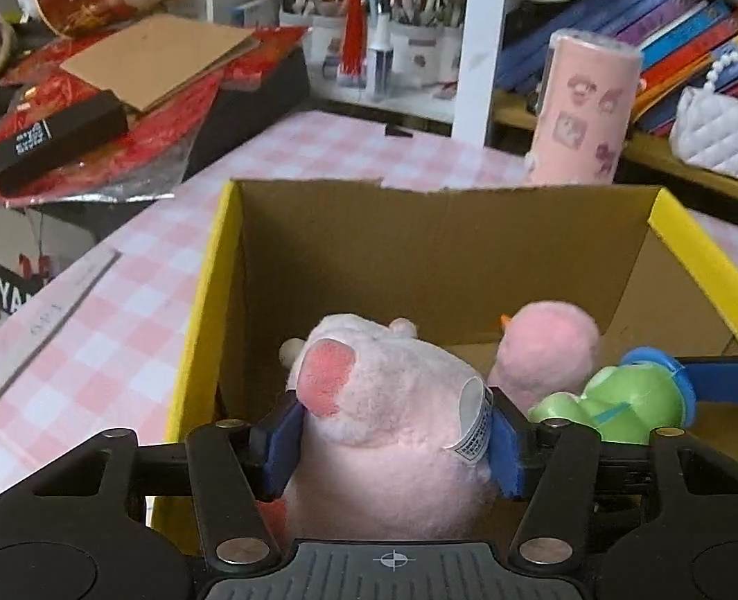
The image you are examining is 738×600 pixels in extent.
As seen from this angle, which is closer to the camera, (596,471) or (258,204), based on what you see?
(596,471)

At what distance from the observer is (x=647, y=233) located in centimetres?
27.1

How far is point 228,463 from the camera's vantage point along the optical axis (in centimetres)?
8.7

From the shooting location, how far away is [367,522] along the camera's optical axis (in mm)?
121

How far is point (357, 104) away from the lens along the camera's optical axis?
65.5 centimetres

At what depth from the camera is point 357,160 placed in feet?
1.674

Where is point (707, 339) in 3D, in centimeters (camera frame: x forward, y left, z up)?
(22.0, -16.9, -2.2)

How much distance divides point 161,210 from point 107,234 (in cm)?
6.7

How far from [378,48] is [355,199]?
46.3 cm

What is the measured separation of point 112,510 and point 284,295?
8.08 inches

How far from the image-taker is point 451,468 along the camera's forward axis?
0.120 metres

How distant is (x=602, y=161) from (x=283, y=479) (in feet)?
1.340

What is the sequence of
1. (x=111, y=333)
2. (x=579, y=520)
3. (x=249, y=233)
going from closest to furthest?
1. (x=579, y=520)
2. (x=249, y=233)
3. (x=111, y=333)

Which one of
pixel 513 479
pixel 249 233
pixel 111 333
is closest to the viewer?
pixel 513 479

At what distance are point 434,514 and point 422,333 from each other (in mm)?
172

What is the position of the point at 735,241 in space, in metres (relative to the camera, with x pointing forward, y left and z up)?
(0.442, -0.384, 0.057)

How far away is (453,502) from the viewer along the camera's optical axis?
121mm

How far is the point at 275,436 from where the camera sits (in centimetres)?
10.9

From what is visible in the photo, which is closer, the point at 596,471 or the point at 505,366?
the point at 596,471

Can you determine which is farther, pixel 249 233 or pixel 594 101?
pixel 594 101

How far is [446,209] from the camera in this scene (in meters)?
0.250

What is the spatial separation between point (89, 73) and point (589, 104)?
593mm

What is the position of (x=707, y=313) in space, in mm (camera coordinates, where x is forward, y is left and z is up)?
(220, -169, -9)
